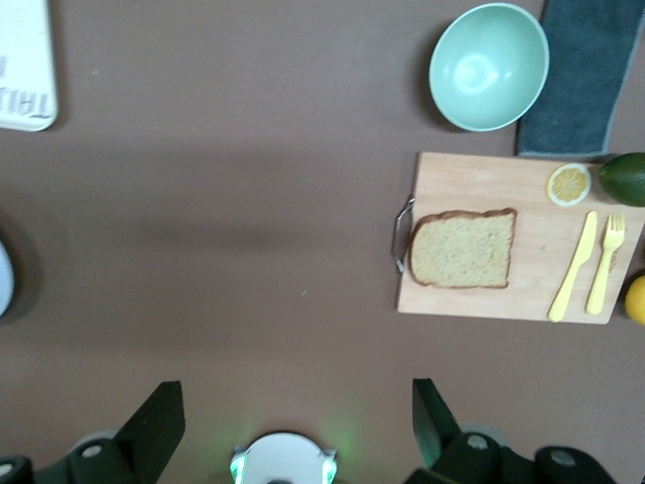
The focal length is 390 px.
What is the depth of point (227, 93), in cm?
49.2
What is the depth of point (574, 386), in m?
0.644
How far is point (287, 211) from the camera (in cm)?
54.4
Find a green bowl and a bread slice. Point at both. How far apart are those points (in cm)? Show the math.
Green bowl: pixel (489, 65), depth: about 47.3 cm
Bread slice: pixel (464, 249), depth: about 55.6 cm
Offset across the image: about 22.7 cm
Depth offset = 55.6 - 47.3 = 8.3 cm
Distance = sqrt(offset across the image^2 + depth offset^2) = sqrt(22.7^2 + 8.3^2) = 24.2 cm
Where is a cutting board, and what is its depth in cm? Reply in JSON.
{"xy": [523, 291], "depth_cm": 57.8}
